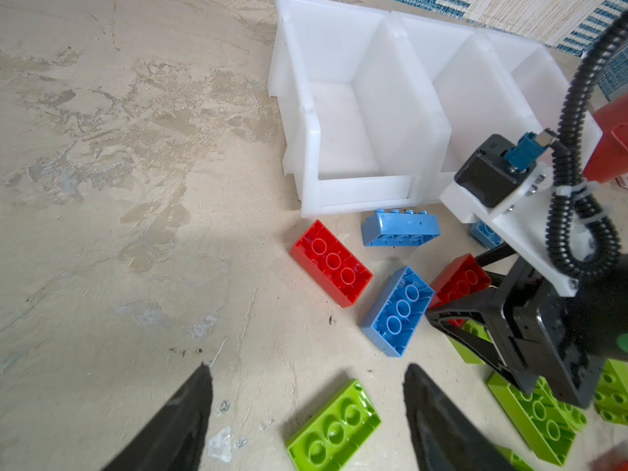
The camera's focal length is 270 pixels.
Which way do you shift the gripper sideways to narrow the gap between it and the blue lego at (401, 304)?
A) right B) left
A)
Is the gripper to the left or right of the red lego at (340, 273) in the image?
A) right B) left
B)
